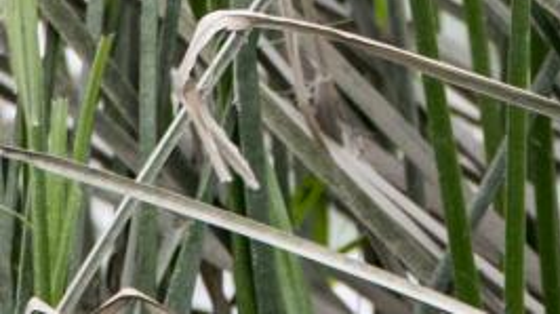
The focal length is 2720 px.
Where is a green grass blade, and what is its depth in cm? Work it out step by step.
Pixel: (81, 157)
Edges: (55, 291), (104, 36)
Span in pixels = sqrt((104 - 55)**2 + (291 - 36)**2) = 260 px
True span ~ 8.6 cm
Distance from the camera = focal length * true span / span in pixels = 2720 * 8.6 / 260 = 90.0 cm
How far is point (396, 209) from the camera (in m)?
1.035
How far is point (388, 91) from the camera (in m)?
1.129
